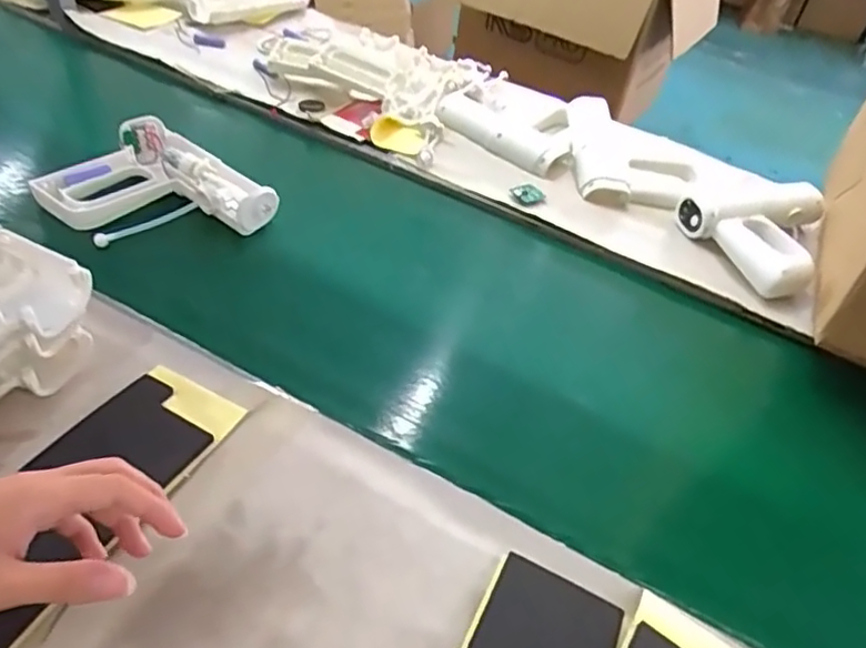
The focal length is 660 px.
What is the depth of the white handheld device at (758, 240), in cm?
85.7
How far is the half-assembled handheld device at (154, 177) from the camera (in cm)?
76.2
